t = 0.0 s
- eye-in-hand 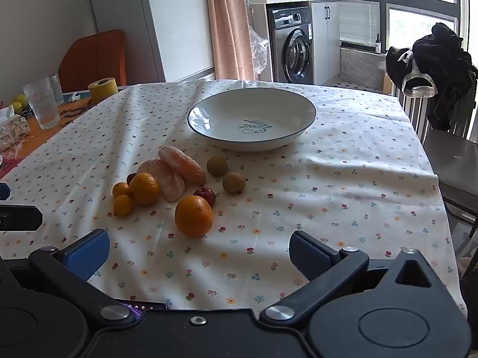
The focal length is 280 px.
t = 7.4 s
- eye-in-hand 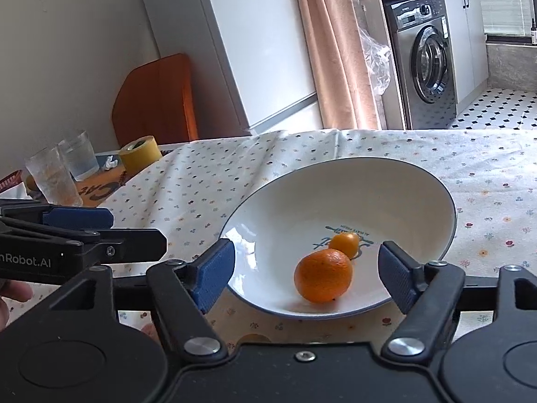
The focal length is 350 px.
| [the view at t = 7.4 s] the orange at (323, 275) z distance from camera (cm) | 23.2 |
